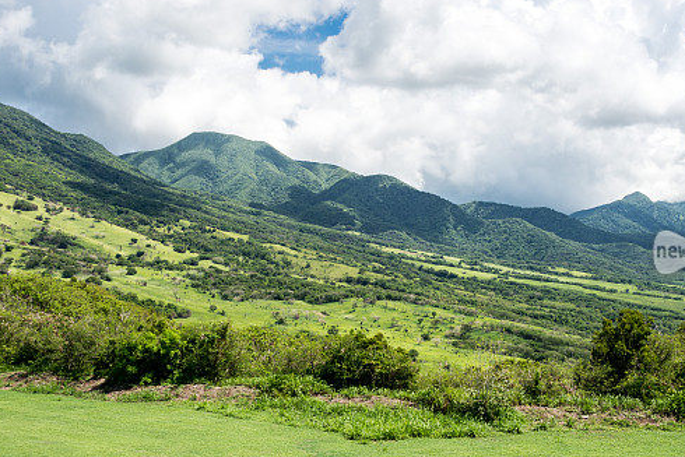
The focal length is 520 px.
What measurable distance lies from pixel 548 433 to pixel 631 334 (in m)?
7.43

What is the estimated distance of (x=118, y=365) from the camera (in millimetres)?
18170

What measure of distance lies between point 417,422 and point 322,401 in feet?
11.8

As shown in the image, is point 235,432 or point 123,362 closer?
point 235,432

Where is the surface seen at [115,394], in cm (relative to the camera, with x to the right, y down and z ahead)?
(-724, 548, 1751)

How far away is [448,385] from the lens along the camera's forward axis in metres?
16.2

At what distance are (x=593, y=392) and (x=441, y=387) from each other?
227 inches

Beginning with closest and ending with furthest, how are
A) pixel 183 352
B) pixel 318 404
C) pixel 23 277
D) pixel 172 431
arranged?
pixel 172 431, pixel 318 404, pixel 183 352, pixel 23 277

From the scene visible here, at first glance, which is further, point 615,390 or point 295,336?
point 295,336

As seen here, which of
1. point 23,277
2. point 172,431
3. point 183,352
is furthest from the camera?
point 23,277

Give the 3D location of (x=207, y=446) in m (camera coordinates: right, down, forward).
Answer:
(-2.89, 4.83, 11.53)

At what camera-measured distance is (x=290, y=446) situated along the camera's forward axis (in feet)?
39.6

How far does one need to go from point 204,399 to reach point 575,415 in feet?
37.7

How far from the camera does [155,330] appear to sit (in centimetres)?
1959

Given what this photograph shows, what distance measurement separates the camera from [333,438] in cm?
1319

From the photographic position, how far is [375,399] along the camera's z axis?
16.5 metres

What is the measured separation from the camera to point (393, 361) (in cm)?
1826

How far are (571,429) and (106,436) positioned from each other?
11647 millimetres

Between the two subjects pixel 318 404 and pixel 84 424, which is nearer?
pixel 84 424

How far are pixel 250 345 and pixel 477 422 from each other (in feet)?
30.2

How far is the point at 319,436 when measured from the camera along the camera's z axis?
43.6 feet

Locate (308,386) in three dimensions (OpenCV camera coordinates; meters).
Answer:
(-1.07, 5.35, 17.27)

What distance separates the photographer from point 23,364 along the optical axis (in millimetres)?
19887
